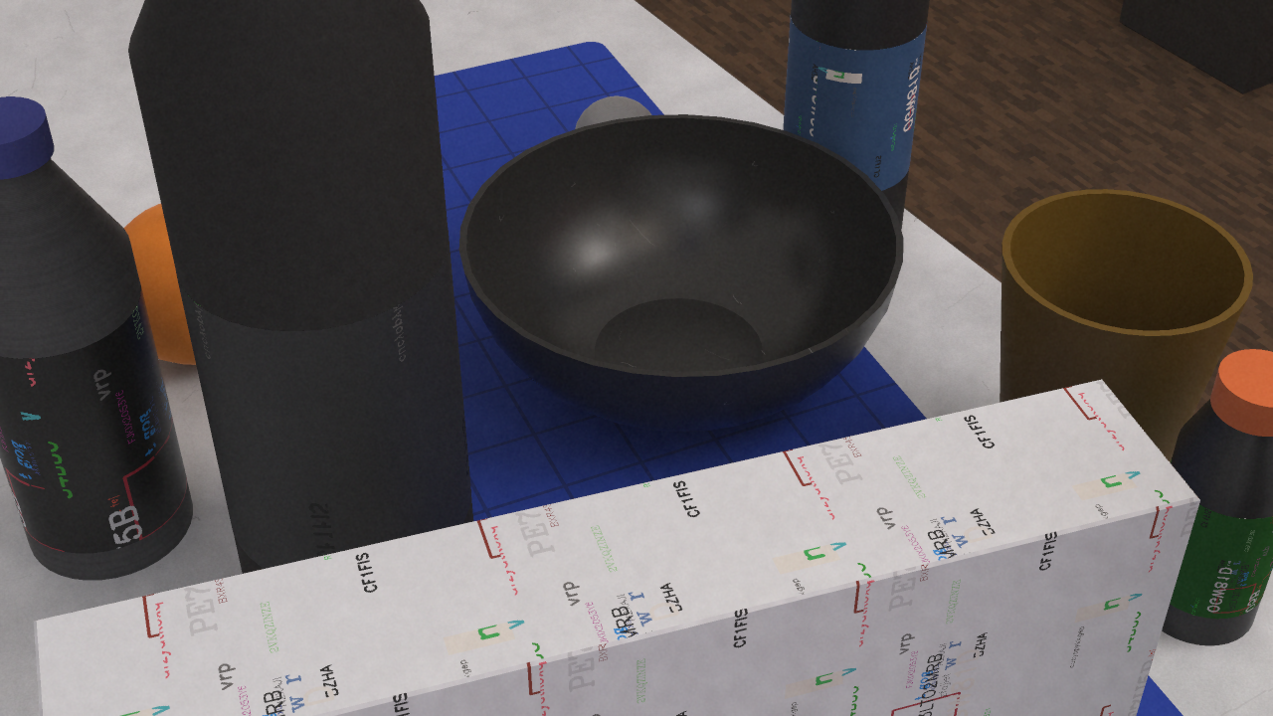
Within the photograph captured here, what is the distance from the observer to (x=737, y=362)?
74.1 centimetres

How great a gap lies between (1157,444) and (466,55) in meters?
0.47

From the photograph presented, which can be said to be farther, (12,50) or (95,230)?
(12,50)

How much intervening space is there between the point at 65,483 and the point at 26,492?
20mm

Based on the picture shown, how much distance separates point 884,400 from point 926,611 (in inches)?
12.40

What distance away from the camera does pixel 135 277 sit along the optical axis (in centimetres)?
60.0

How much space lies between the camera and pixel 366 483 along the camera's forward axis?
0.56 m

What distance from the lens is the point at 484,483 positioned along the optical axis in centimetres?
68.9

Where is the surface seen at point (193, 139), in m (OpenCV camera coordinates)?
(-0.125, -0.062, 0.480)

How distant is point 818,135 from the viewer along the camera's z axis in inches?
30.01

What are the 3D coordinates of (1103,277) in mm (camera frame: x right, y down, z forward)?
(185, -32, 675)

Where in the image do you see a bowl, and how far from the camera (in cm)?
(680, 268), 78.5 cm

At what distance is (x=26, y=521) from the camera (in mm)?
642

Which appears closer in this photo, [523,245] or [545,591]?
[545,591]

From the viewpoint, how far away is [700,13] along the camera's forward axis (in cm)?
261.6

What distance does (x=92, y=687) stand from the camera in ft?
1.24

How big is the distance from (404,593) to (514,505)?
27.9 centimetres

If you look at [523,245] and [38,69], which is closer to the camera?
[523,245]
